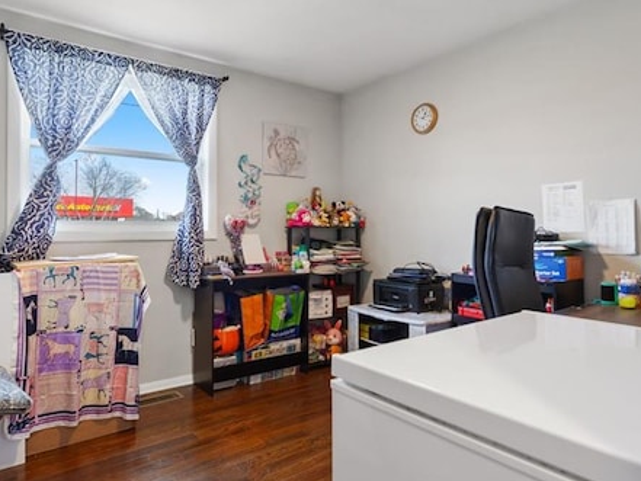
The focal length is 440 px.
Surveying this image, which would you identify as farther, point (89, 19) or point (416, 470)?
point (89, 19)

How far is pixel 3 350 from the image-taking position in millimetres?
2045

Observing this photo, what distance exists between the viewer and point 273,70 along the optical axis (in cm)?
355

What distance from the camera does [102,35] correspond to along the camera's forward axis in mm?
2874

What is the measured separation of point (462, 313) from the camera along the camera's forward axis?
2.92 m

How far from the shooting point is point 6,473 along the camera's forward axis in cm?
206

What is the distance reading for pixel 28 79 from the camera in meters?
2.55

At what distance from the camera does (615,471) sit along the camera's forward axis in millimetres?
445

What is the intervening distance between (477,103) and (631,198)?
3.87ft

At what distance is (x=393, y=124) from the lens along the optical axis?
373 cm

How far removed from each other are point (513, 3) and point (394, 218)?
1.75 meters

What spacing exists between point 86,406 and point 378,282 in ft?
6.88

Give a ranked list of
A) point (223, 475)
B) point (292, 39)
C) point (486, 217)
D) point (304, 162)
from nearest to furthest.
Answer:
point (486, 217) → point (223, 475) → point (292, 39) → point (304, 162)

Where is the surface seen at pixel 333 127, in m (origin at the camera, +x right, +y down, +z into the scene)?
(0.12, -1.08, 4.17)

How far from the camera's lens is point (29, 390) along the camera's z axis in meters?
2.18

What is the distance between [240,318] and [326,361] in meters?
0.91

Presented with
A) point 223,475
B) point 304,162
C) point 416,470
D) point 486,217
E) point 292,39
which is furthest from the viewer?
point 304,162

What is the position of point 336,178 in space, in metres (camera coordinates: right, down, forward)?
(0.15, -0.60, 4.20)

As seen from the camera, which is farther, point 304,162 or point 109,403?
point 304,162

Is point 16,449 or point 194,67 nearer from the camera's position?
point 16,449

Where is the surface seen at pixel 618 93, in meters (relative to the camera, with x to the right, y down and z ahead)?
(1.64, -0.81, 2.44)

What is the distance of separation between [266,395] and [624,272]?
2.28 meters

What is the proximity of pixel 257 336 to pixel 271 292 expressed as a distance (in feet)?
1.13
